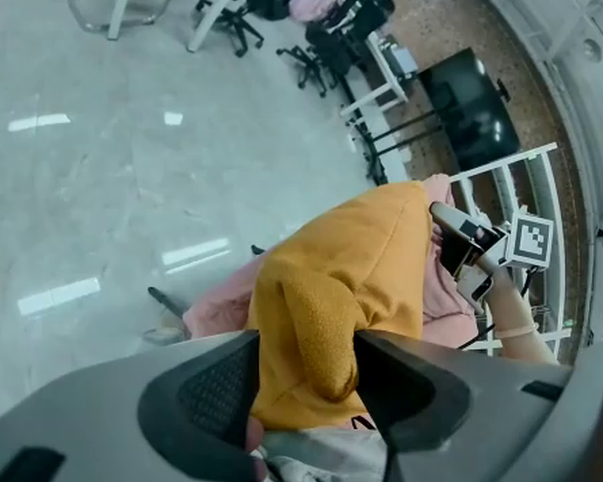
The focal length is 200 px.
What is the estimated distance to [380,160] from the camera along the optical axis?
8.542 feet

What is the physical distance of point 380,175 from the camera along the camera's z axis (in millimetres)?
2501

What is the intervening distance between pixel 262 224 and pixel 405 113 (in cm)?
251.2

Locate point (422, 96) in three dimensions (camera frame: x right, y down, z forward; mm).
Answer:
(1547, -1844, 2045)

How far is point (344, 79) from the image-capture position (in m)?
2.526

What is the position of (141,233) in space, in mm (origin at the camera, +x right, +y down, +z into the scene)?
(-610, -23, 670)

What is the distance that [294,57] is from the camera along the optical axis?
1.648 meters

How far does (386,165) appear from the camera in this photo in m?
2.620

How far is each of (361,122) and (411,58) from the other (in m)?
1.046

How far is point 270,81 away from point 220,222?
1294 mm

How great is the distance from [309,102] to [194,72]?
1.169m

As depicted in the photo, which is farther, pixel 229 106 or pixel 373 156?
pixel 373 156

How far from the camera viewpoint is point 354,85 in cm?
249.1

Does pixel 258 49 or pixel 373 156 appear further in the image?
pixel 373 156

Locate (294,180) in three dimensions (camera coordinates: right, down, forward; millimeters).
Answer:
(-48, -418, 1379)

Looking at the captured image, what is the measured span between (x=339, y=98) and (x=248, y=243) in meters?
2.420

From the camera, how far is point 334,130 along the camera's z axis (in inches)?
78.50

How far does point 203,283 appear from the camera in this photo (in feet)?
2.685

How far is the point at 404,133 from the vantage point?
7.558 ft

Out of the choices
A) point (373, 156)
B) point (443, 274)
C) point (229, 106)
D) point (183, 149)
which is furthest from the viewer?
point (373, 156)

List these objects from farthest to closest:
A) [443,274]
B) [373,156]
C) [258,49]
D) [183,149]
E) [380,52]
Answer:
[373,156] > [380,52] > [258,49] > [183,149] > [443,274]

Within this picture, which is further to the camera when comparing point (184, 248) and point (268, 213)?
point (268, 213)

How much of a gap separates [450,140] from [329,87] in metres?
1.591
